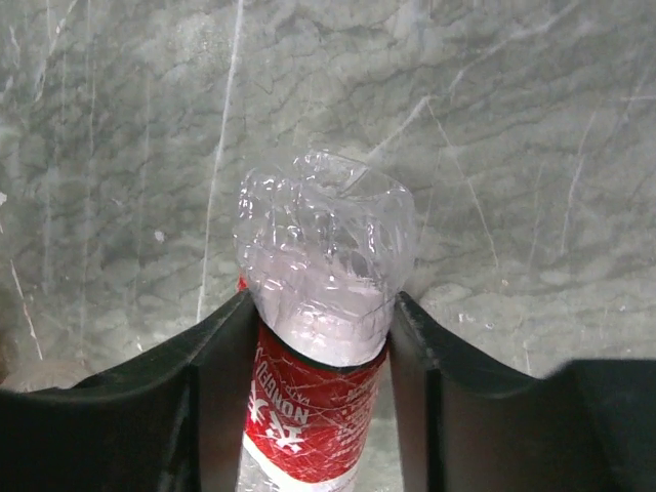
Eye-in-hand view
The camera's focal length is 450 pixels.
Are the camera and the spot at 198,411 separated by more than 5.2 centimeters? yes
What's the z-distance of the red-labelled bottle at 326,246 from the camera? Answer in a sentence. It's about 15.4 centimeters away.
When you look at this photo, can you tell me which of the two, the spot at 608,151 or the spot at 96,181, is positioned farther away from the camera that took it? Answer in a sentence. I'd go with the spot at 96,181.
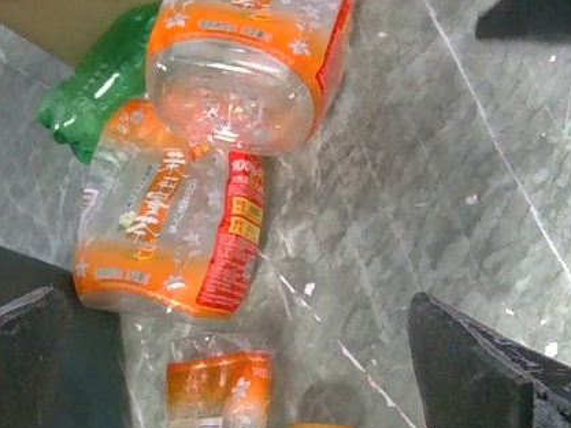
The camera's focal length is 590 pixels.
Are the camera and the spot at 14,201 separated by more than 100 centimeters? no
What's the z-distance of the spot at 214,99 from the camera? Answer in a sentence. It's about 31.2 centimeters away.
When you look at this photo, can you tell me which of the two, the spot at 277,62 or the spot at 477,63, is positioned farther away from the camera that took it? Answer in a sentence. I'd go with the spot at 477,63.
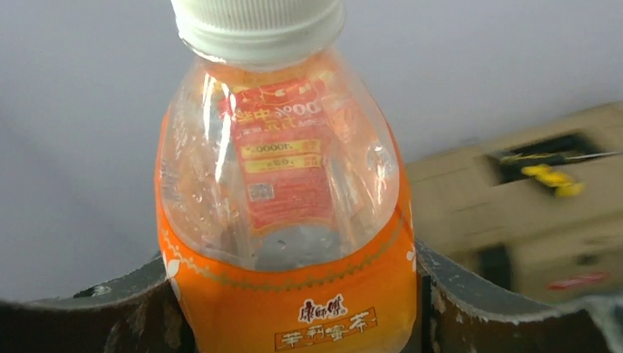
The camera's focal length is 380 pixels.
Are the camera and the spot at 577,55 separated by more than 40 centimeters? yes
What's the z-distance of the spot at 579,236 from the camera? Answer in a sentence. It's about 46.2 centimeters away.
